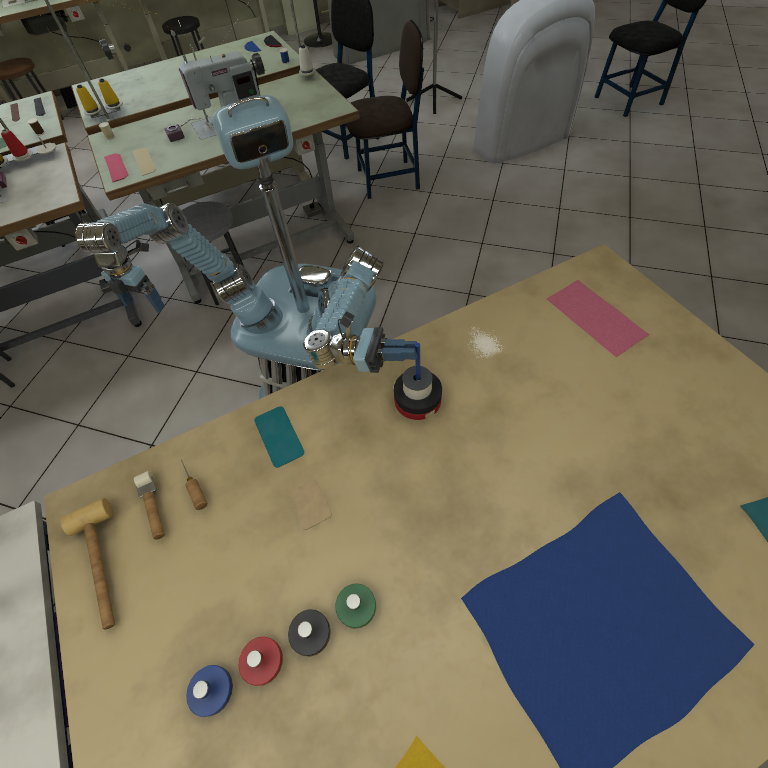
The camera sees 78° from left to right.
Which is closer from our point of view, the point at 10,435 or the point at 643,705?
the point at 643,705

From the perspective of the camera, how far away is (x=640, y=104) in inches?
141.07

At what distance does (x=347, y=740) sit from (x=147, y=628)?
1.462ft

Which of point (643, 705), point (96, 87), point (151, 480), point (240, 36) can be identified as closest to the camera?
point (643, 705)

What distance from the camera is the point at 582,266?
144.1 centimetres

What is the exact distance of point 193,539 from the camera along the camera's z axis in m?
1.040

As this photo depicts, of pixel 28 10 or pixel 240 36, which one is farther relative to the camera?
pixel 240 36

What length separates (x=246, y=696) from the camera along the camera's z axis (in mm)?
870

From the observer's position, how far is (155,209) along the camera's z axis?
1.337m

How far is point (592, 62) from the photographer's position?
4.009 meters

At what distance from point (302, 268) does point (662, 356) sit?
1.315 m

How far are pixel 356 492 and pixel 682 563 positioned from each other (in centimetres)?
68.4

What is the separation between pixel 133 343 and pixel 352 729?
2282 mm

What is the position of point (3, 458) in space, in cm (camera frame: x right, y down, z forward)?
(-175.1, 34.3, 218.1)

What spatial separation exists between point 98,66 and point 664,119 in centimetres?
458.4

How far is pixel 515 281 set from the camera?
8.589 feet

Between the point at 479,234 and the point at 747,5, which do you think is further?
the point at 747,5

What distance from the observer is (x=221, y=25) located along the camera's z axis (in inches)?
175.81

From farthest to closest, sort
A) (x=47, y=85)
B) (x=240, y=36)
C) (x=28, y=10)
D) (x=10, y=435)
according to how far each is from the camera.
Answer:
(x=240, y=36) > (x=47, y=85) > (x=28, y=10) > (x=10, y=435)

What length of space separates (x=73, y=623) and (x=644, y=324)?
1.530 m

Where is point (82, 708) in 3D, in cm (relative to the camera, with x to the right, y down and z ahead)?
(-55.7, 59.9, 87.5)

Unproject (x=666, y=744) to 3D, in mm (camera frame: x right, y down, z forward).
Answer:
(474, 605, 795)

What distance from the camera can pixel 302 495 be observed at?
1.079m
